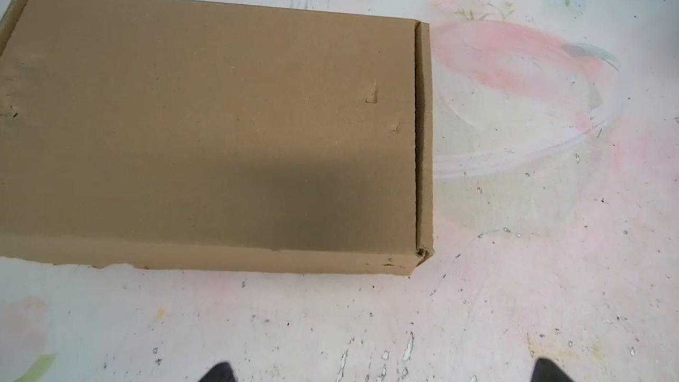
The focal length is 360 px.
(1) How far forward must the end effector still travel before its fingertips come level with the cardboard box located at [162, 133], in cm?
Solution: 14.6 cm.
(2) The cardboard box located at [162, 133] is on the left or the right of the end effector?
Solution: Left.
